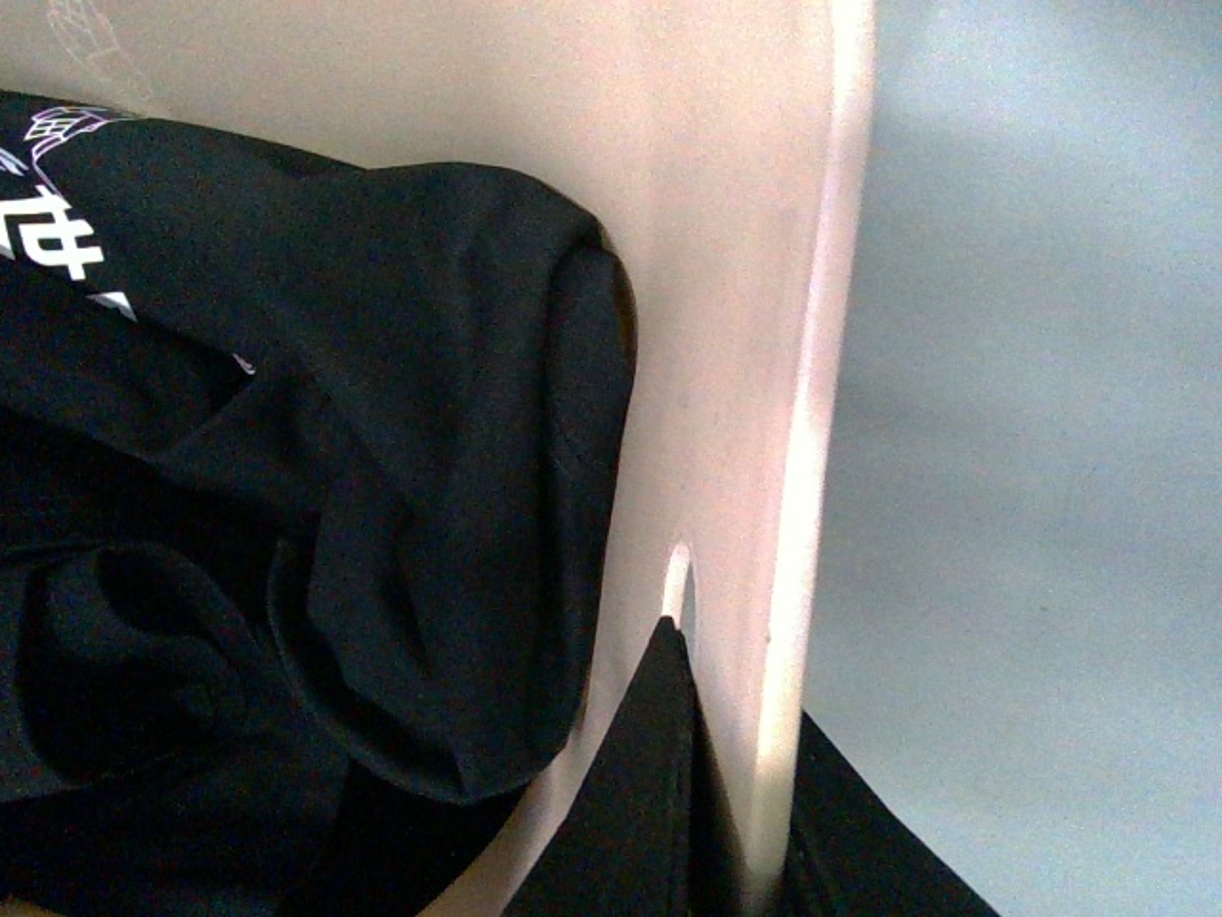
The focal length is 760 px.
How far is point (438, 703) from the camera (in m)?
0.202
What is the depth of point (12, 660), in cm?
19.6
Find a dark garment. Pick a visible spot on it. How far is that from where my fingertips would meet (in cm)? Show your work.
Where the fingertips would meet: at (671, 638), depth: about 10.0 cm
Dark garment: at (252, 539), depth: about 24.5 cm
Forward = object depth - fingertip depth = 24.5 - 10.0 = 14.5 cm
Right of the fingertips: about -12.4 cm
Down from the fingertips: about 0.1 cm
Distance = sqrt(forward^2 + right^2 + down^2) = sqrt(14.5^2 + (-12.4)^2 + 0.1^2) = 19.1 cm
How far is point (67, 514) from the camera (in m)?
0.220
